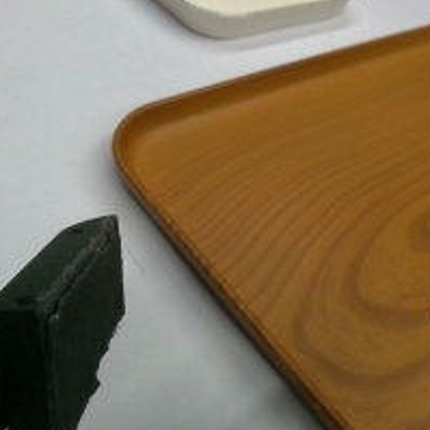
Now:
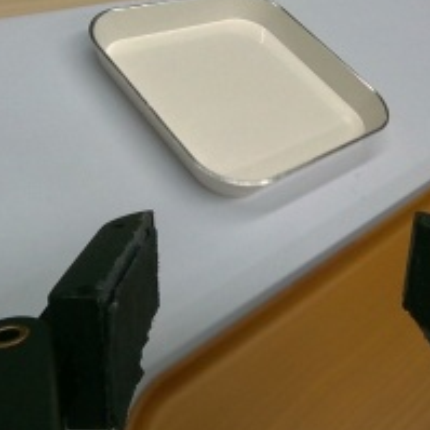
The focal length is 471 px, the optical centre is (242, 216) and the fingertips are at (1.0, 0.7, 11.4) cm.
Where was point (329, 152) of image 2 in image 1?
[301, 4]
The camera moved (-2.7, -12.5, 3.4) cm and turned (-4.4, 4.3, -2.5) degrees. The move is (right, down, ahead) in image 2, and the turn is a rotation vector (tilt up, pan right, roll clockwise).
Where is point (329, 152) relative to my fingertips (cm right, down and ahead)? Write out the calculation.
Match in image 1: (301, 4)
Lens distortion: small
With the camera's turn undone = (301, 4) rotated by (4.4, -4.3, 2.5) degrees = (277, -37)
Shift in y = -37 - 152 = -189 px
Pixels from centre = -37 - 216 = -253 px
Depth = (focal length * move down - pixels from centre * move ahead) / shift = (471 * (-12.5) - (-253) * 3.4) / (-189) = (-5887.5 - (-860.2)) / (-189) = -5027.3 / (-189) = 26.6 cm
Right of the camera = (x - centre x) * depth / focal length = (329 - 242) * 26.6 / 471 = 4.9 cm
Down from the camera = (y - centre y) * depth / focal length = (152 - 216) * 26.6 / 471 = -3.6 cm
From the fingertips = (right, down, depth) - fingertips = (4.9, -3.6, 26.6) - (1.0, 0.7, 11.4) = (3.9, -4.3, 15.2) cm
Is that point where the fingertips would close? no
